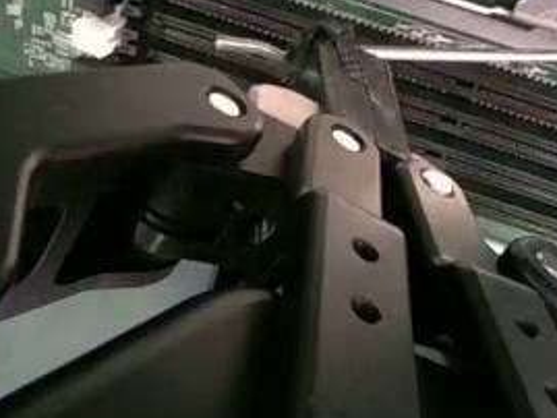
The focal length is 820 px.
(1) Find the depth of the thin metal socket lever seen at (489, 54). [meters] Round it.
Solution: 0.17m.
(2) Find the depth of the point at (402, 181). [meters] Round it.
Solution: 0.13m.
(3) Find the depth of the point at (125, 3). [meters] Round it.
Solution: 0.17m.
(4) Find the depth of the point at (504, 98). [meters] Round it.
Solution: 0.18m.
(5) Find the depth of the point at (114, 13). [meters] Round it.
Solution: 0.17m.
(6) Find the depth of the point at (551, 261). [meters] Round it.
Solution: 0.13m.
